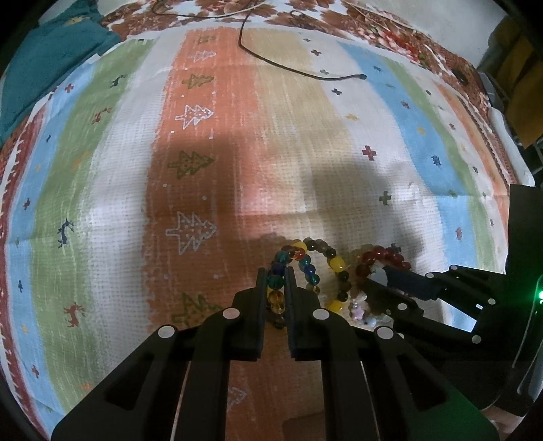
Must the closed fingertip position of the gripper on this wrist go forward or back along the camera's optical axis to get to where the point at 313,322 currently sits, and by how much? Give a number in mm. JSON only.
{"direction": "back", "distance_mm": 58}

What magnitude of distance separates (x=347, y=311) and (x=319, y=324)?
4.31 inches

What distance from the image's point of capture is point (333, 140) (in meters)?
0.211

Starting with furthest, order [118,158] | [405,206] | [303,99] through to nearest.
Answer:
[303,99]
[405,206]
[118,158]

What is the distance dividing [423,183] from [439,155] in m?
0.099

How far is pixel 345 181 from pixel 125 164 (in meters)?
0.222

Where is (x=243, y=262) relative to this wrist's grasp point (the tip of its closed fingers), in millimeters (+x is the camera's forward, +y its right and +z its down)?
(30, -24, -5)

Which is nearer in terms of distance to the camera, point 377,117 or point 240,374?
point 240,374

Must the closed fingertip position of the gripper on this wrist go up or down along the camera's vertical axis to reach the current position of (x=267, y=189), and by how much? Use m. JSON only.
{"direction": "up", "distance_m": 0.066}

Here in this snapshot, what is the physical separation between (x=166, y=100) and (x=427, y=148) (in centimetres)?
37.1

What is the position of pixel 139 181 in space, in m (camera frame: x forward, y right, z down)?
(0.159, -0.123, -0.039)

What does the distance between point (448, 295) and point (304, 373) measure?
13.4cm

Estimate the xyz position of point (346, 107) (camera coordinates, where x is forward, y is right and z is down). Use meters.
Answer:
(0.235, 0.095, -0.155)

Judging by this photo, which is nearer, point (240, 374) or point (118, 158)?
point (240, 374)

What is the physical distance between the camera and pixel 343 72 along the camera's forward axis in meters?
0.266

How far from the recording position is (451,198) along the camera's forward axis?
22.2 centimetres

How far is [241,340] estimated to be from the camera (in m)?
0.067

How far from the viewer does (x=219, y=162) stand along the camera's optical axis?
18.0 cm

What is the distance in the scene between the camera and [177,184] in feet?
0.542

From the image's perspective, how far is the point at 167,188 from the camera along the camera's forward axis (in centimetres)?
16.3

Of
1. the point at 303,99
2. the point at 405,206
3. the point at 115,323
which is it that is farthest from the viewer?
the point at 303,99

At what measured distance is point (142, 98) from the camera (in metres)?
0.188

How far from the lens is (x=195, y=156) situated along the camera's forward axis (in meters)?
0.178

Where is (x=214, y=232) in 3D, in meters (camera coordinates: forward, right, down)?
(0.162, -0.048, 0.007)

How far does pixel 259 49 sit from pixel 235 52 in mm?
43

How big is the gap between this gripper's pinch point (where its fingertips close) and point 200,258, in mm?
63

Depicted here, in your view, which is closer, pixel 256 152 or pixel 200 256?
pixel 200 256
